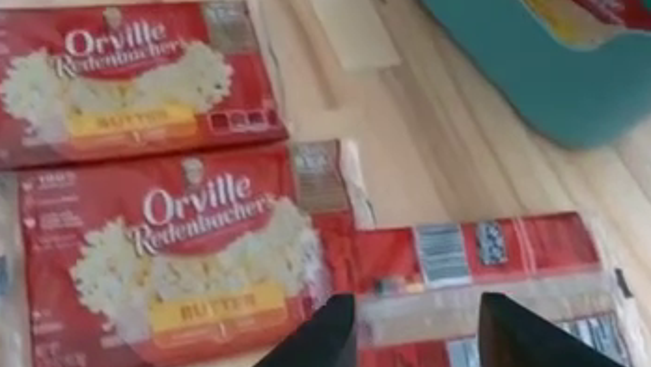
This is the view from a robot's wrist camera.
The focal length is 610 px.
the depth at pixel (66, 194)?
29.1 cm
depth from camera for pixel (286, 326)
29.0 cm
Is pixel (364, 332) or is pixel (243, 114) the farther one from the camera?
pixel (243, 114)
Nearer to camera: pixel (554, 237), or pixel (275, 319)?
pixel (275, 319)
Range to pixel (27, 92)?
32.1 cm
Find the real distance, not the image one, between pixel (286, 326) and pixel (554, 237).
16.3 cm
